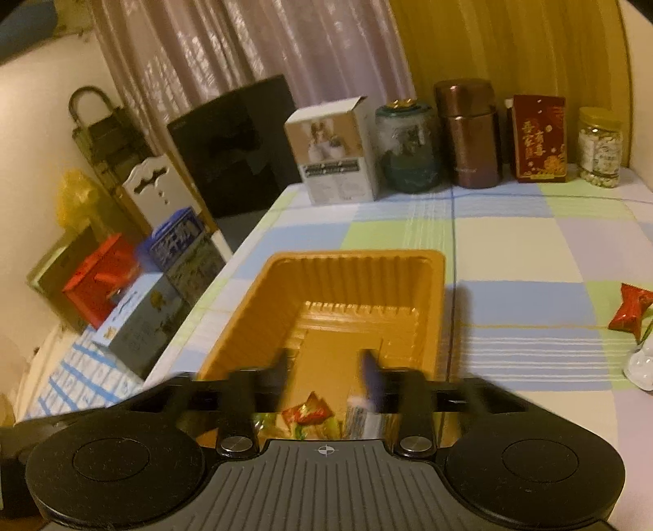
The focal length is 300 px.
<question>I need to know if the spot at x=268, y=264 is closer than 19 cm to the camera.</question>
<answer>No.</answer>
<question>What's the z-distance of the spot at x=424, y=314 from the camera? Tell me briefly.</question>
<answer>The spot at x=424, y=314 has a depth from the camera of 29 cm.</answer>
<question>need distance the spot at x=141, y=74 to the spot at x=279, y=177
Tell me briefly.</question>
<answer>As the crow flies, the spot at x=141, y=74 to the spot at x=279, y=177 is 162 cm.</answer>
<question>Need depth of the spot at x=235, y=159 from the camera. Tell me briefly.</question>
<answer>The z-distance from the camera to the spot at x=235, y=159 is 81 cm.</answer>
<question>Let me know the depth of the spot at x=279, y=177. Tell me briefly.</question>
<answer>Relative to the camera, the spot at x=279, y=177 sits at a depth of 83 cm.</answer>
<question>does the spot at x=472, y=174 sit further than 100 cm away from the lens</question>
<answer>No.</answer>
